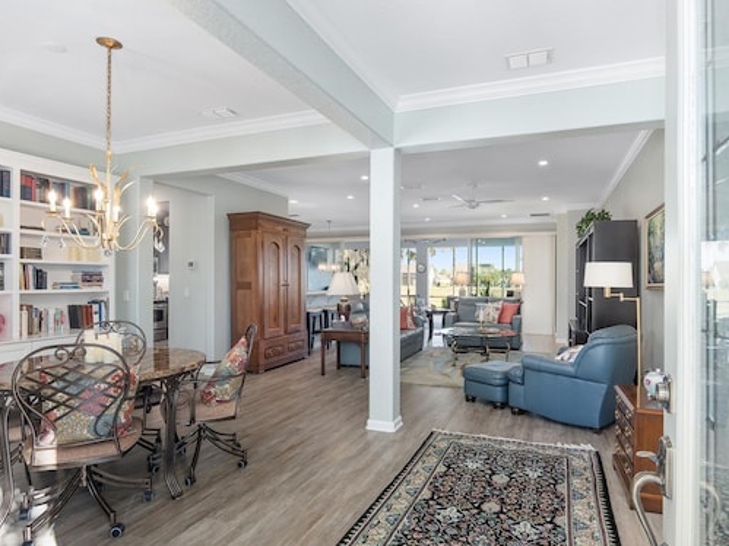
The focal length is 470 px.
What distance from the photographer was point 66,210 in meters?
3.19

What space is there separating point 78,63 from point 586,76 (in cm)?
369

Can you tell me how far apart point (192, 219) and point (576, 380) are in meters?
5.48

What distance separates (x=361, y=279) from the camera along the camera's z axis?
14793mm

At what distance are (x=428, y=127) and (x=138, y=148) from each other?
3.32 metres

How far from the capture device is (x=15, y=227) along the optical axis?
172 inches

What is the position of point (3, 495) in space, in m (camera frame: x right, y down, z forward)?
(-2.18, 1.35, 2.88)

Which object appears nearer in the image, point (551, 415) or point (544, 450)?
point (544, 450)

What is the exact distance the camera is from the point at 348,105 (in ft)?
10.9

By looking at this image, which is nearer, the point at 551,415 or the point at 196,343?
the point at 551,415

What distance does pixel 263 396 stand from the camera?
5323 millimetres

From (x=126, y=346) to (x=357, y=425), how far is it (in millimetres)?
2058

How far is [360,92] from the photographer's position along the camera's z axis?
11.5 ft

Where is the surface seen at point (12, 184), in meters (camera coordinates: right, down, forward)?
(-3.14, -0.79, 4.35)

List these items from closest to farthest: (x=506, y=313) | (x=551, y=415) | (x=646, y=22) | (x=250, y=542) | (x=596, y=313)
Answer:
(x=250, y=542) < (x=646, y=22) < (x=551, y=415) < (x=596, y=313) < (x=506, y=313)

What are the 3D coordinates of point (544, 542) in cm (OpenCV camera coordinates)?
(91, 136, 231)

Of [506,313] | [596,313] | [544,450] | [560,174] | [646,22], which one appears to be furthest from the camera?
[506,313]

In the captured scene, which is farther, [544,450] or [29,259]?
[29,259]

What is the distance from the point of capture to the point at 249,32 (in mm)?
2329

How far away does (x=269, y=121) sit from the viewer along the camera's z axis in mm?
4605

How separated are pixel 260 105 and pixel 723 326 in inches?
162

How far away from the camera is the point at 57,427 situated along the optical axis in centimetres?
242

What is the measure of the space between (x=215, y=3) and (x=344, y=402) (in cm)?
398
